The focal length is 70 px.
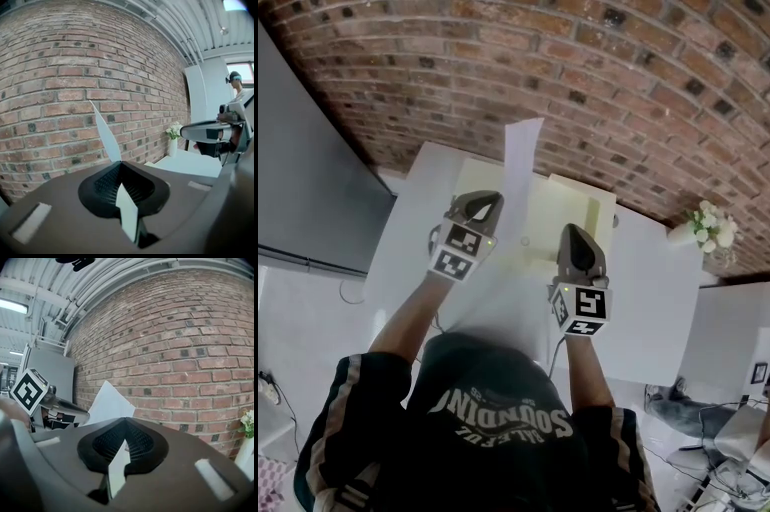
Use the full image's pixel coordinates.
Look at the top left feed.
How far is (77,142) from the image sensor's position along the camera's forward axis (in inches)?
11.20

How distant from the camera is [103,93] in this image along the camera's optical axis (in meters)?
0.327

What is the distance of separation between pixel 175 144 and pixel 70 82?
34.20 inches

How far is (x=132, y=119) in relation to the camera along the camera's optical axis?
0.433 metres

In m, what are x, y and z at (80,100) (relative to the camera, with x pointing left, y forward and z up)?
(0.197, 0.276, 0.114)

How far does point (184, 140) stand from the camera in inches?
43.10

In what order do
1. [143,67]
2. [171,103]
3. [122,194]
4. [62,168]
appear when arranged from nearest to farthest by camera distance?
[62,168]
[122,194]
[143,67]
[171,103]

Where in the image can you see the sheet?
(104,133)

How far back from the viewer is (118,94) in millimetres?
370

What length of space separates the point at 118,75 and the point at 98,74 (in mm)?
115

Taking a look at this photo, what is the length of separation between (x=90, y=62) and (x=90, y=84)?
12.1 centimetres

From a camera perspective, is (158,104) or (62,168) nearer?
(62,168)

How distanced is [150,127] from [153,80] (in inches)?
14.53

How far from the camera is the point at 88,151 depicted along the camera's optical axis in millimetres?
313

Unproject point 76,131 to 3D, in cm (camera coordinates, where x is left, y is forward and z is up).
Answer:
(21.5, 27.8, -2.1)

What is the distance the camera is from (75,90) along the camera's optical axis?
258mm

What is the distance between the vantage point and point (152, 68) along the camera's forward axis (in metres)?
0.506

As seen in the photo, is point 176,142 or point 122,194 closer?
point 122,194
